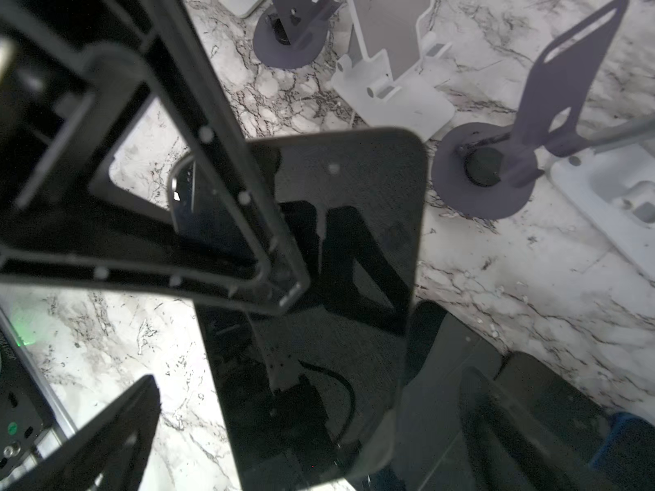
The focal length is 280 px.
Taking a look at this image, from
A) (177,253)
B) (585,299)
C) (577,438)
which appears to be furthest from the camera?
(585,299)

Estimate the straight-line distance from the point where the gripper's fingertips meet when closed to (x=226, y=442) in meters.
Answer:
0.198

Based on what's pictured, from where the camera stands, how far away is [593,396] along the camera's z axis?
0.232 metres

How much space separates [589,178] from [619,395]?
0.153m

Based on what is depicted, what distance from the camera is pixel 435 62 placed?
0.914 ft

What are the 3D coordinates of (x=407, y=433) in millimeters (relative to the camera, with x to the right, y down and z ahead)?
(58, 134, 224)

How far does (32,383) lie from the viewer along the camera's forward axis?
0.246 m

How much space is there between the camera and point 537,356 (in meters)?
0.237

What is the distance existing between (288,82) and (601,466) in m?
0.383

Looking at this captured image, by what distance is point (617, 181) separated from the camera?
9.59 inches

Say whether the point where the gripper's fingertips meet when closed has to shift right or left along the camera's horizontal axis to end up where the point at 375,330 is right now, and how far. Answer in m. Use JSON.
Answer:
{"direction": "right", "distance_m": 0.028}

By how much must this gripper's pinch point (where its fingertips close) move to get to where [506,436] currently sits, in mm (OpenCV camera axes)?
(56, -4, -21)

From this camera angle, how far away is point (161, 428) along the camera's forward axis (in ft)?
0.271

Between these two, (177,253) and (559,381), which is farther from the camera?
(559,381)

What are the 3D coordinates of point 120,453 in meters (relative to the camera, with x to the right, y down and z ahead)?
(-0.053, 0.049, 0.065)

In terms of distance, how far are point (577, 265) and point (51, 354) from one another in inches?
19.21

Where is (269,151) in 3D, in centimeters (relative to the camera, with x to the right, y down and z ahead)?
(-1.5, -2.2, 6.7)

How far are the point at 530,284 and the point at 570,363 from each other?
58 millimetres

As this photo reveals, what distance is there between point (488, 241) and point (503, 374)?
0.097m

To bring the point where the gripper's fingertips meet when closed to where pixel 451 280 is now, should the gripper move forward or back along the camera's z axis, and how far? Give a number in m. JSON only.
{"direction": "forward", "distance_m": 0.153}

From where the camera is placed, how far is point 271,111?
280 millimetres

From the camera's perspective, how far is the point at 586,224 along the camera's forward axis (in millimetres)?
251

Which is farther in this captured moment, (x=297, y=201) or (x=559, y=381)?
(x=559, y=381)

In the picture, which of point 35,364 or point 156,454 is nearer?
point 156,454

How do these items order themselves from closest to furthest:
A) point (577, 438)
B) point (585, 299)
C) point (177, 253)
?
point (177, 253)
point (577, 438)
point (585, 299)

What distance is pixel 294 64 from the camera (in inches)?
11.27

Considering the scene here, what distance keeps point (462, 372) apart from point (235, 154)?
0.238 metres
